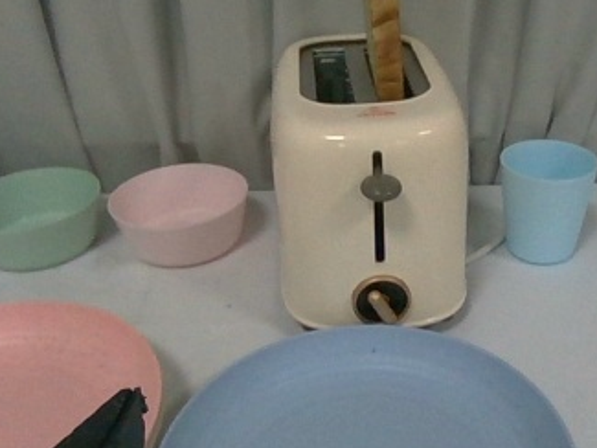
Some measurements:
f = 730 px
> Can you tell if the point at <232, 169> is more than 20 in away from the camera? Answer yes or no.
yes
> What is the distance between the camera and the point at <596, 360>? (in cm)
Roughly 47.9 cm.
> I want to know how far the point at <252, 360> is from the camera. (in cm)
Maybe 46.2 cm.
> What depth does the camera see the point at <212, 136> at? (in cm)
The camera is 67.6 cm from the point at <212, 136>.
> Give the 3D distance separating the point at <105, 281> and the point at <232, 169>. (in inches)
approx 6.5 in
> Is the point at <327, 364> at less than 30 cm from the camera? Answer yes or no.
no
